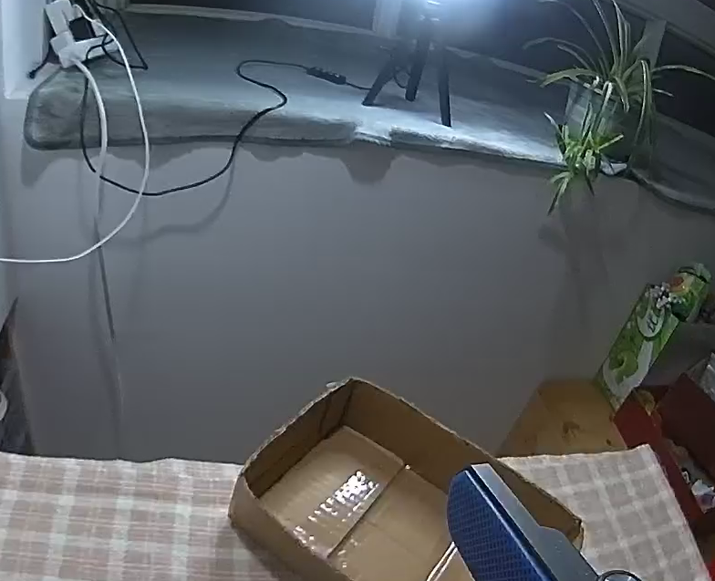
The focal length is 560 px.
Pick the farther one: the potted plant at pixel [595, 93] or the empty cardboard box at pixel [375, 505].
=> The potted plant is more distant.
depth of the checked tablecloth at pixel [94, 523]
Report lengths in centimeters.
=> Around 37.5 cm.
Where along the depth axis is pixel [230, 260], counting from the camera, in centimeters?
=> Approximately 78.7 cm.
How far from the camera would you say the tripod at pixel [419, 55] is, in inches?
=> I'd say 30.7 in.
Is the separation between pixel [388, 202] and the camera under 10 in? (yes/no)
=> no
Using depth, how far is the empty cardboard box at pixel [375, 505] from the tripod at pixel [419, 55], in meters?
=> Straight line: 0.620 m.
